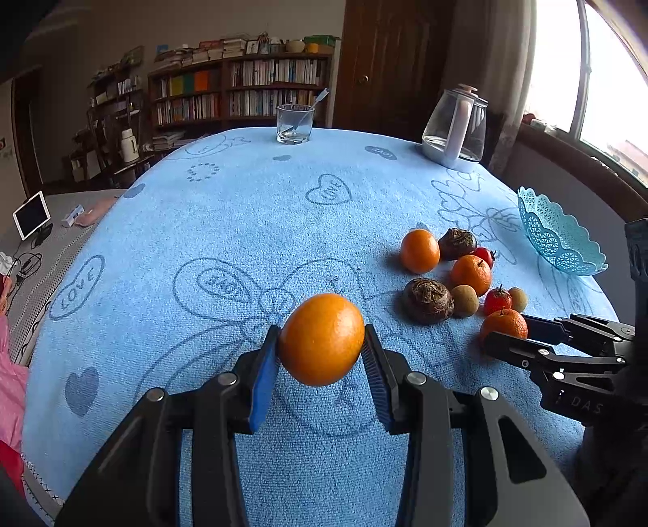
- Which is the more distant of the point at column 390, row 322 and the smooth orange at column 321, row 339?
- The point at column 390, row 322.
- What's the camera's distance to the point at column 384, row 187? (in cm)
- ~34 centimeters.
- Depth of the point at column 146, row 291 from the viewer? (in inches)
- ~6 inches.
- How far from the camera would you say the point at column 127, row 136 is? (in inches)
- ~47 inches.
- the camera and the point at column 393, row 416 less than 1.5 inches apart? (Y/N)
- N.
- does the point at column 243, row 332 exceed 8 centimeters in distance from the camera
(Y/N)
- Y.
